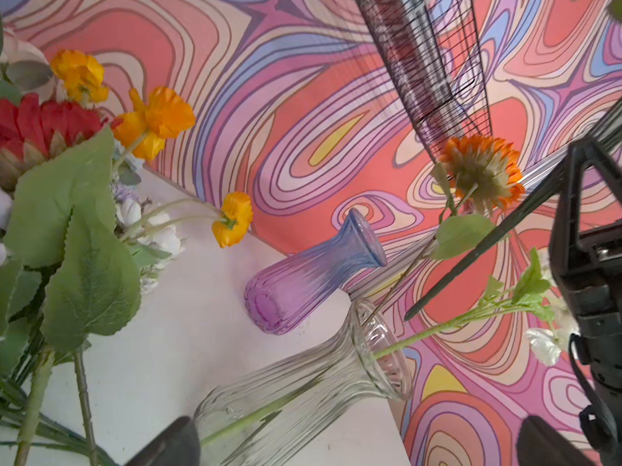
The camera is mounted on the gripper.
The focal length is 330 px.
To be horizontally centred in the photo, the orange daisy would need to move left.
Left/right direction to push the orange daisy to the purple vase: left.
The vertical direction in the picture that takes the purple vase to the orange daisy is up.
